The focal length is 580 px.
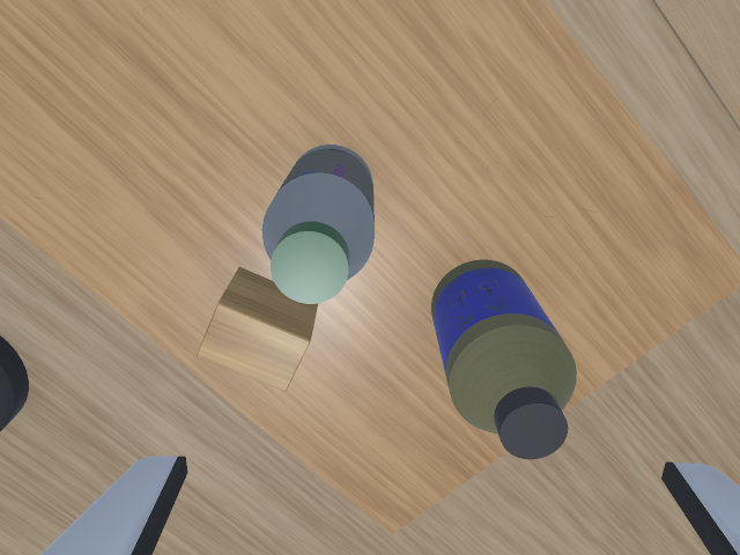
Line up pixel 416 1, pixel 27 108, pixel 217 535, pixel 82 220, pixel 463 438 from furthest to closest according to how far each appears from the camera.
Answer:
pixel 217 535 → pixel 463 438 → pixel 82 220 → pixel 27 108 → pixel 416 1

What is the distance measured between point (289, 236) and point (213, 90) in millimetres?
154

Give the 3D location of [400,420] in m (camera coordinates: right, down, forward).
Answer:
(0.022, 0.102, 0.411)

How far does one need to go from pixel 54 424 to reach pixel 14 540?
0.402 ft

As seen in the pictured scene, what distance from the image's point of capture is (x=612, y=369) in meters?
0.395

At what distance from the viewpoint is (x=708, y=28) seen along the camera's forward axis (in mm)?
1058

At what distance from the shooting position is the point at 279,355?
1.070ft

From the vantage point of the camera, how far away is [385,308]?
37.7 cm

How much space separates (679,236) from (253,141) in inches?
10.53

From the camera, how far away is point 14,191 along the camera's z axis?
0.348 meters

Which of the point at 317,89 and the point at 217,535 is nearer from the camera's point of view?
the point at 317,89

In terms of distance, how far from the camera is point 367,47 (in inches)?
12.52

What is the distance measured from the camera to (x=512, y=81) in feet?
1.065

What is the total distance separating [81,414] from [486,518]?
1.019 ft

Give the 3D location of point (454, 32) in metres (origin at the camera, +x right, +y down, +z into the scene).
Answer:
(0.047, -0.134, 0.315)

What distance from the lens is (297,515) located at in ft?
1.458

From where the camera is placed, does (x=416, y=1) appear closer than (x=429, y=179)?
Yes
